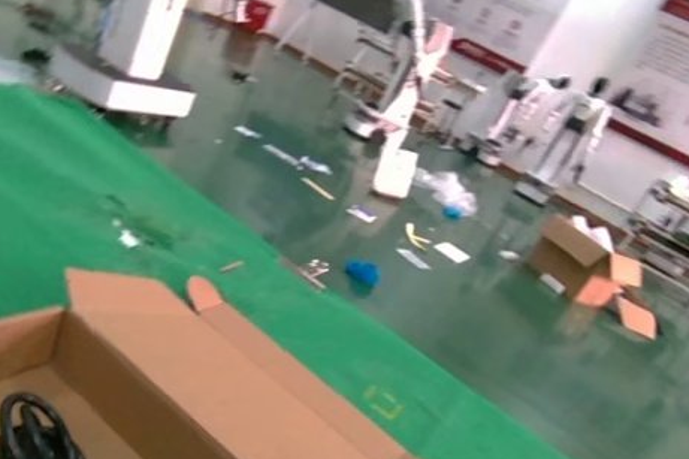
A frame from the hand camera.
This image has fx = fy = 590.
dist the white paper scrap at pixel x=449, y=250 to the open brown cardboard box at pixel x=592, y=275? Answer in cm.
~93.8 centimetres.
